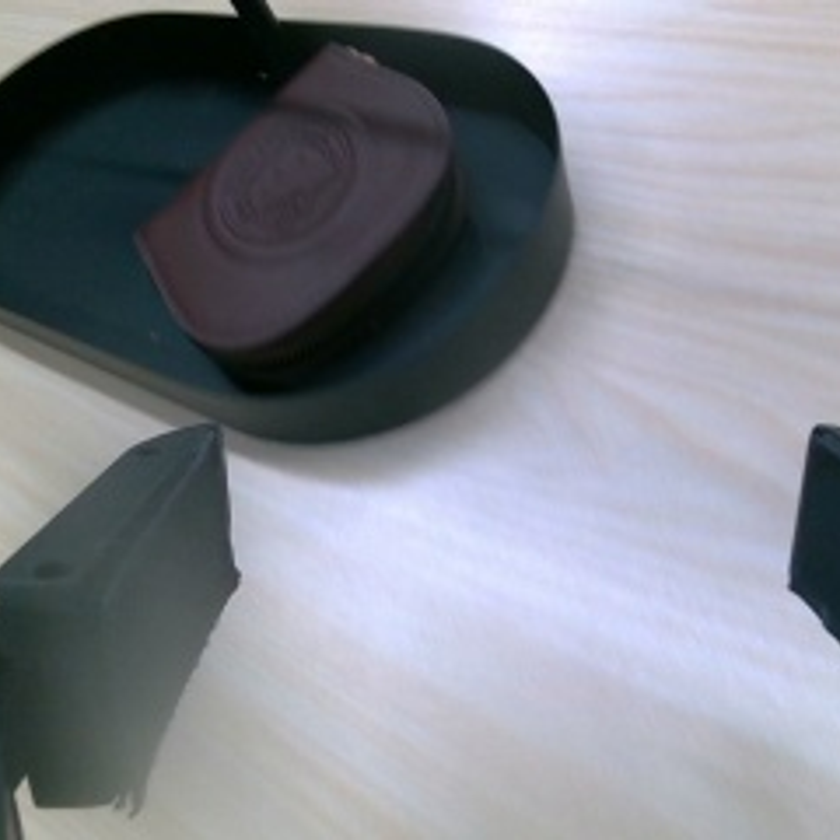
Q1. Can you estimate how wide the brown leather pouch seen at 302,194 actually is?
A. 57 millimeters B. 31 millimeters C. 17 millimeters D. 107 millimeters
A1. D. 107 millimeters

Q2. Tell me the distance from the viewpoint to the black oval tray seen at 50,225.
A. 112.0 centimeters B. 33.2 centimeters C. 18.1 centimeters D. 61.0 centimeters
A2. B. 33.2 centimeters

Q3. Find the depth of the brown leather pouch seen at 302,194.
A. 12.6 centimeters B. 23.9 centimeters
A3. B. 23.9 centimeters

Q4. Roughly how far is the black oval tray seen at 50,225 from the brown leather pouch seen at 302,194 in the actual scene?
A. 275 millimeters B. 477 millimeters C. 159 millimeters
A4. C. 159 millimeters

